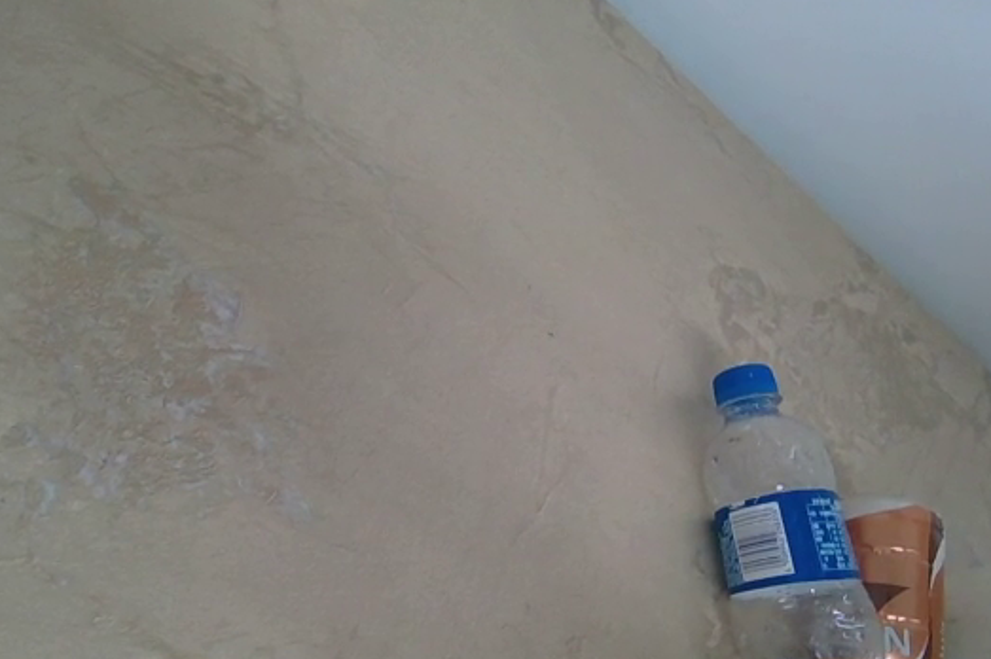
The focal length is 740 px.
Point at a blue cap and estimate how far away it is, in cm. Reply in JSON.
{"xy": [743, 381], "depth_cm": 37.2}
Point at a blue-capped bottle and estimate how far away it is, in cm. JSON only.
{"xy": [802, 608], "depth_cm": 32.1}
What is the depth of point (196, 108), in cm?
29.1
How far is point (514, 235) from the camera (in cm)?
36.3
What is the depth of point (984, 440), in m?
0.571
